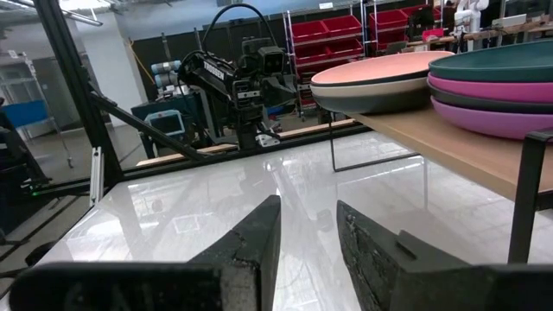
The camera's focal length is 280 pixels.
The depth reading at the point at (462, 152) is 21.8 centimetres.
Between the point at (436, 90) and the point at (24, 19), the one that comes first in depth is the point at (436, 90).
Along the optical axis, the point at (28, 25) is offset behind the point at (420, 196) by 318.1 centimetres.
